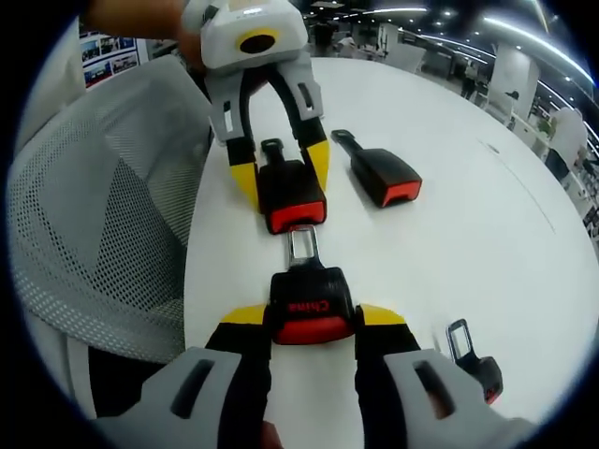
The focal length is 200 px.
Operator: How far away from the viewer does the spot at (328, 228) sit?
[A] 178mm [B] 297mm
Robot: A
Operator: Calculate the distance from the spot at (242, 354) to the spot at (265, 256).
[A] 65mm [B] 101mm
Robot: B
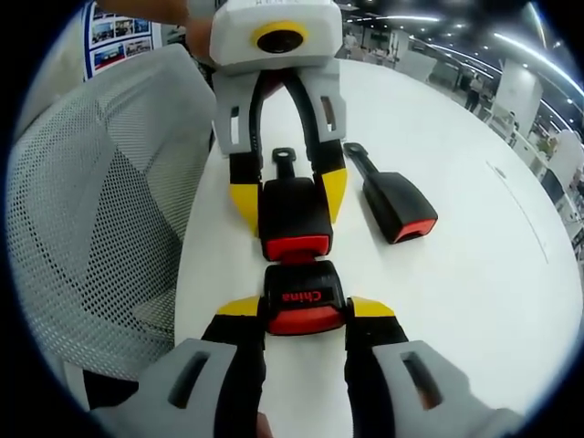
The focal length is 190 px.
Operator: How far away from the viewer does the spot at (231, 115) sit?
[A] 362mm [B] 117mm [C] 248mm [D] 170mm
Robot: B
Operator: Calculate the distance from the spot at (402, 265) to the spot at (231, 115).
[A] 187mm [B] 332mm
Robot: A
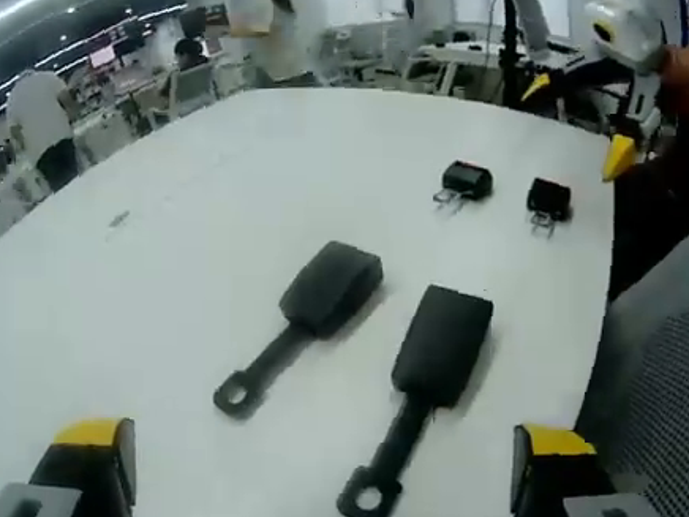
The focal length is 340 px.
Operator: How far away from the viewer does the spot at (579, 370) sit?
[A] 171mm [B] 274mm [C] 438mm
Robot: A
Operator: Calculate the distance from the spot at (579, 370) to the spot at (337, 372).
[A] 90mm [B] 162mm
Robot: B
